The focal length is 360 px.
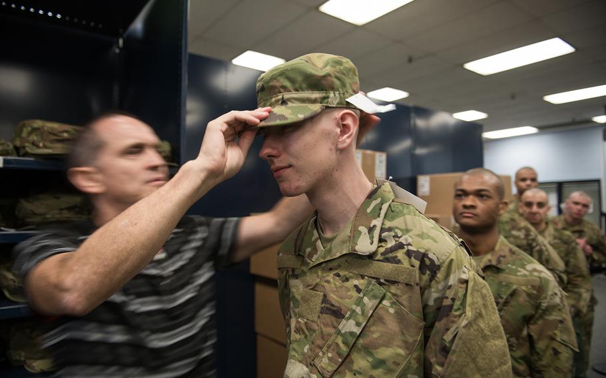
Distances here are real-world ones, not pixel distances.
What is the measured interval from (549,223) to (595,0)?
260 cm

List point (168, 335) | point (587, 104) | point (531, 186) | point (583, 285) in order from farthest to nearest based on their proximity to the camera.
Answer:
point (587, 104) → point (531, 186) → point (583, 285) → point (168, 335)

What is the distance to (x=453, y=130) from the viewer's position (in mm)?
4051

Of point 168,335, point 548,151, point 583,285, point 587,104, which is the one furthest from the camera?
point 548,151

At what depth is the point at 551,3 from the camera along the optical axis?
4.04 m

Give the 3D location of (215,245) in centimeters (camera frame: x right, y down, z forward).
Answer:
(-32, 20, 129)

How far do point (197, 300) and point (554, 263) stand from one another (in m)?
2.52

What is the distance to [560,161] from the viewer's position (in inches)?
440

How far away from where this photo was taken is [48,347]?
37.9 inches

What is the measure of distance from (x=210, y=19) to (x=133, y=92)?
2.80 meters

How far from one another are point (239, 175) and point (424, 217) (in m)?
1.57

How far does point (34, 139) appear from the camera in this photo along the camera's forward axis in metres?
1.52

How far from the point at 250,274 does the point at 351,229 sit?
1.56 m

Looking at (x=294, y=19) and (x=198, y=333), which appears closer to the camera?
(x=198, y=333)

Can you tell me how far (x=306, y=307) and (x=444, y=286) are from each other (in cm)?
39

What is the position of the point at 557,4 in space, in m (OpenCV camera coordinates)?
(2.88, -2.08, 4.07)

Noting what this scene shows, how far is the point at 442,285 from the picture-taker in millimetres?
911

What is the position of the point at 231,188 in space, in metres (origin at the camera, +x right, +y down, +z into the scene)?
(-0.47, -0.01, 2.38)

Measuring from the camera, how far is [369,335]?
37.2 inches

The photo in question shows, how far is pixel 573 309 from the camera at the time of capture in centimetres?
321

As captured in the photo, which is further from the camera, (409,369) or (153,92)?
(153,92)

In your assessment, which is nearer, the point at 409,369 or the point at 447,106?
the point at 409,369

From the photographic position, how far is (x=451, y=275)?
0.91 meters
